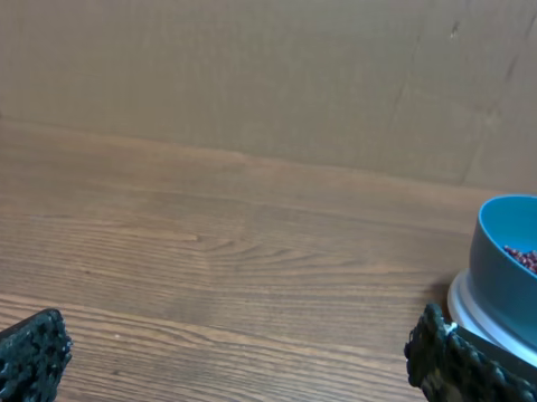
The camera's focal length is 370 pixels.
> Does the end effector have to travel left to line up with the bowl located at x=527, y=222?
no
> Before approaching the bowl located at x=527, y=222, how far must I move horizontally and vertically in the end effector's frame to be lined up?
right: 269 mm and down: 97 mm
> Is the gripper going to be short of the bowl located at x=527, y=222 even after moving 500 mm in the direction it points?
no
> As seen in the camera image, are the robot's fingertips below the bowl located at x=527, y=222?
yes
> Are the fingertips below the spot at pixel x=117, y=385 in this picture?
no
